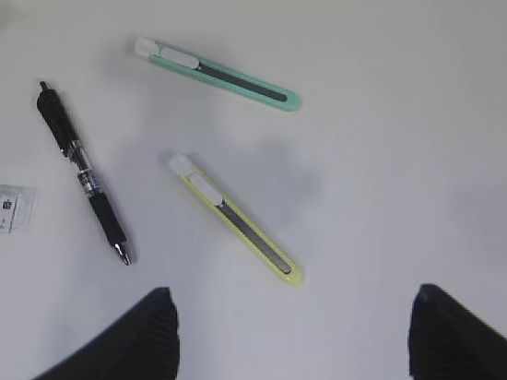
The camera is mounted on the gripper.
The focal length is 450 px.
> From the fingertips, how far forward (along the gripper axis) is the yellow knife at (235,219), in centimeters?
I'd say 19.6 centimeters.
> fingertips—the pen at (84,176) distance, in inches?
That's about 9.9 inches.
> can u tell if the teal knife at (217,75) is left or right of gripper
I'm going with left.
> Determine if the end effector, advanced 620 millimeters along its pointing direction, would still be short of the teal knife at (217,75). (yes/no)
No.
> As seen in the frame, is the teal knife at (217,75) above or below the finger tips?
The teal knife at (217,75) appears above the finger tips in the frame.
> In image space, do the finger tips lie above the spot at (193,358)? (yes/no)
Yes.
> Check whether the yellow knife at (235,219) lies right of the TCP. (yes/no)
No.
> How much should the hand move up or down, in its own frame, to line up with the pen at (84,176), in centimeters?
In the gripper's own frame, the vertical correction needed to align with the pen at (84,176) is 4.2 centimeters down.
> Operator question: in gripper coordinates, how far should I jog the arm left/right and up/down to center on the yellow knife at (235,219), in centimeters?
The gripper should go 3.8 centimeters left and 7.3 centimeters down.
